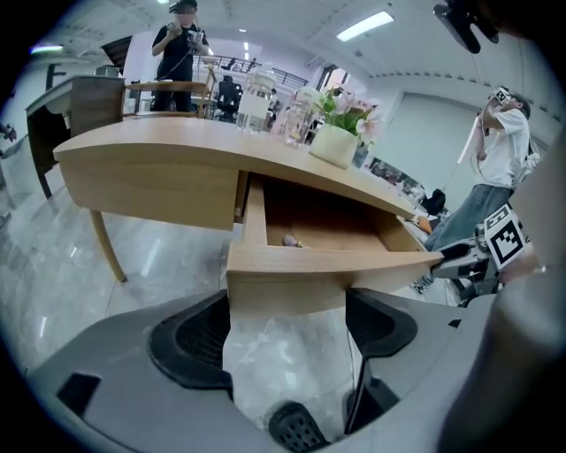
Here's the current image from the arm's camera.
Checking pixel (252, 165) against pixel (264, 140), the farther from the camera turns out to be pixel (264, 140).
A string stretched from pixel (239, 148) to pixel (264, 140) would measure 14 centimeters.
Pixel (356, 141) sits 24 centimeters from the camera.
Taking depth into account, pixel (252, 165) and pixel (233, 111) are 443 centimeters apart.
